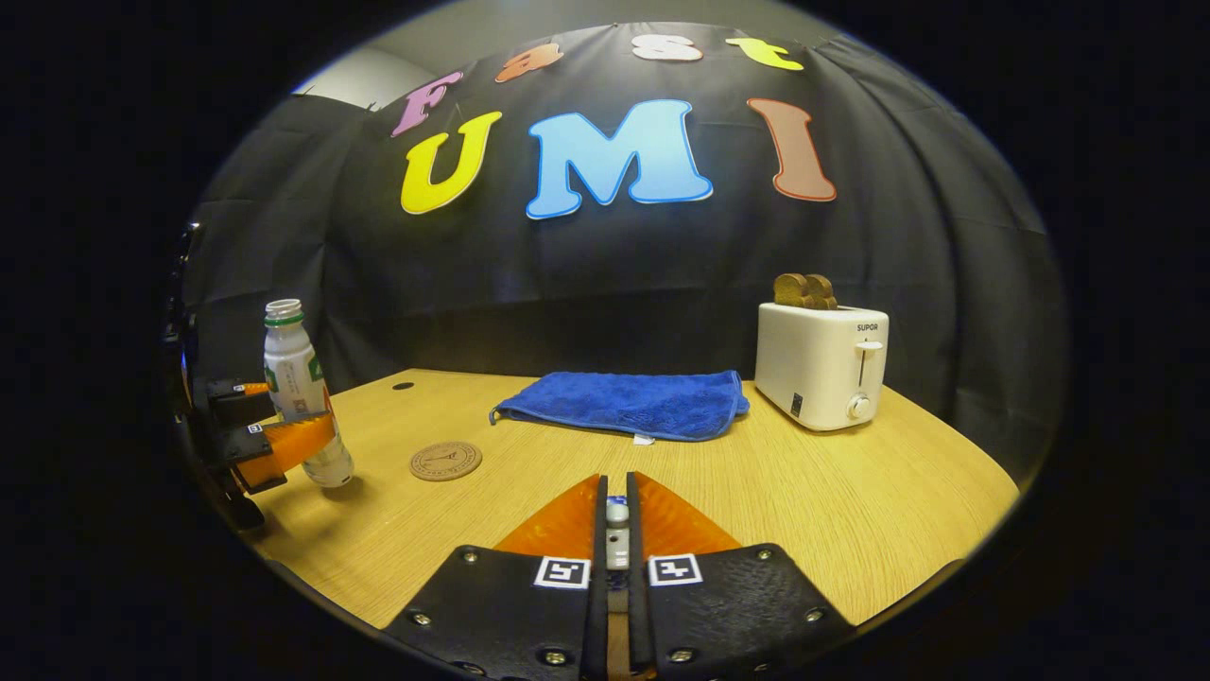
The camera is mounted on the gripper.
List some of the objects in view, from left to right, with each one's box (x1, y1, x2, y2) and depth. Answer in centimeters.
- yellow letter U: [401, 112, 502, 215]; 56.7 cm
- round wooden coaster: [409, 442, 482, 481]; 28.7 cm
- blue towel: [489, 371, 749, 442]; 36.6 cm
- blue letter M: [527, 99, 713, 219]; 46.2 cm
- white toaster: [755, 303, 889, 431]; 27.7 cm

